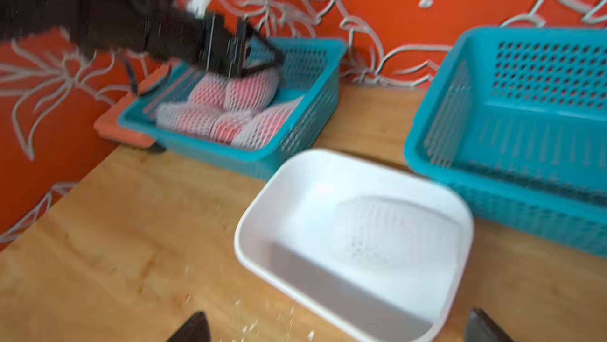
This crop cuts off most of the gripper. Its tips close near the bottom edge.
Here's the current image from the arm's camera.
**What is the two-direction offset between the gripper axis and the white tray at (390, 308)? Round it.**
Shift 0.05 m right and 0.20 m down.

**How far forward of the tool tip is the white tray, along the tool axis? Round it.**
About 0.17 m, forward only.

